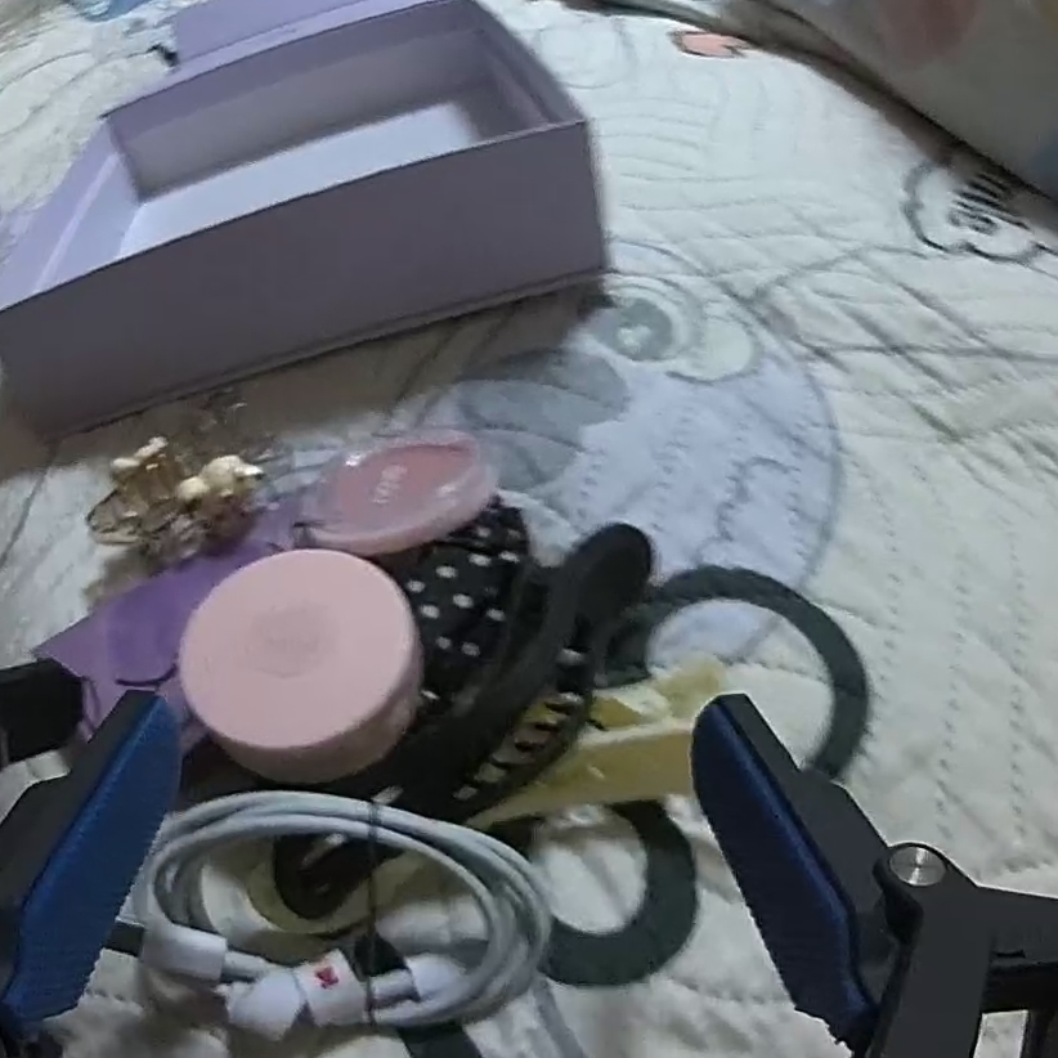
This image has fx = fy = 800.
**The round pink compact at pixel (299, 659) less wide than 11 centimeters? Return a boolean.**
true

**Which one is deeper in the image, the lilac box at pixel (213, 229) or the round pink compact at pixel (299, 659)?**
the lilac box

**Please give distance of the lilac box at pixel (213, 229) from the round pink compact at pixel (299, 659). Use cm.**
14.5 centimeters

